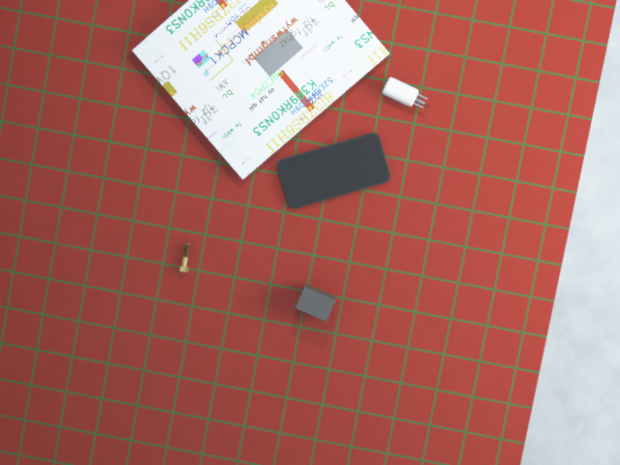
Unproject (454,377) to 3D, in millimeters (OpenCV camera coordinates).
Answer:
(200, 200, 1567)

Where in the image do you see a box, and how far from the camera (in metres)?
[258, 68], 1.522 metres

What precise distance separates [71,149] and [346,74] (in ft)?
1.28

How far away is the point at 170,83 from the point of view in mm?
1526

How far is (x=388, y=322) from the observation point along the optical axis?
1.56 meters

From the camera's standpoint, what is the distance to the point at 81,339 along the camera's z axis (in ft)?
5.17

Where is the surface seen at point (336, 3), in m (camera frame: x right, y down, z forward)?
(0.035, -0.305, 1.513)

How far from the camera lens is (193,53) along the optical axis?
1522 millimetres

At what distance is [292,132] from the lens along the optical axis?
5.010 ft

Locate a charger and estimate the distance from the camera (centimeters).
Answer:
[402,92], 151.0 centimeters

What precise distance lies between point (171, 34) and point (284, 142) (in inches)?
8.22

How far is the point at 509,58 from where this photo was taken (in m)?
1.53

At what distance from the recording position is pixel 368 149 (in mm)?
1539

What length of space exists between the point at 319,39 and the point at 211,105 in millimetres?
169

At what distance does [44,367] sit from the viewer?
5.184 ft

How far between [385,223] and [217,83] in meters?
0.29
